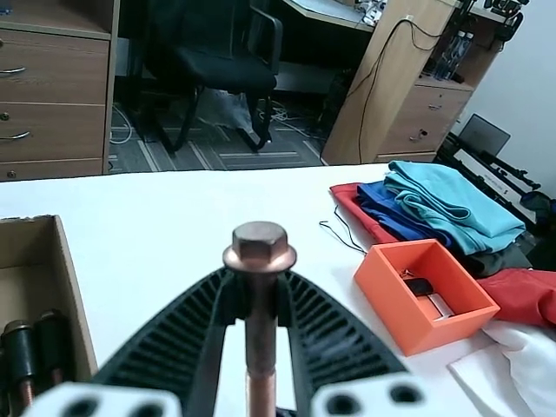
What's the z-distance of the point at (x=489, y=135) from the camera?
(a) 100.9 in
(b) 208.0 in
(a)
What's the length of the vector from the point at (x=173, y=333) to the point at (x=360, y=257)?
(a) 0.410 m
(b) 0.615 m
(a)
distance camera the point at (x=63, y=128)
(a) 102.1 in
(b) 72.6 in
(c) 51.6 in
(c)
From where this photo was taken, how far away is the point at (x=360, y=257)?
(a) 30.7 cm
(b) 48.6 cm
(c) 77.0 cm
(b)
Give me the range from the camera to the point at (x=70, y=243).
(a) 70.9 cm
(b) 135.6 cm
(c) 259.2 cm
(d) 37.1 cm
(d)
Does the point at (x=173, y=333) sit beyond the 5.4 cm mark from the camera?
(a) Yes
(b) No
(a)
